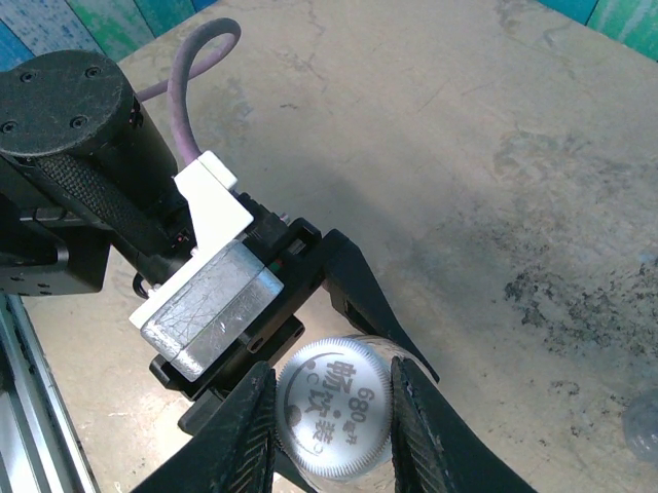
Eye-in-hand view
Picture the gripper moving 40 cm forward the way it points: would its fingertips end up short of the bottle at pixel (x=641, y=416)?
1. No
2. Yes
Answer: 1.
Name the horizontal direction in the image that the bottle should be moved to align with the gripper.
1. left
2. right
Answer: 1.
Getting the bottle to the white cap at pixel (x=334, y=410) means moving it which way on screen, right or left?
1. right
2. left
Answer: 2.
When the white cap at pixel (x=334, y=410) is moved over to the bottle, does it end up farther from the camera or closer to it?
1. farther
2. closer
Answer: 1.
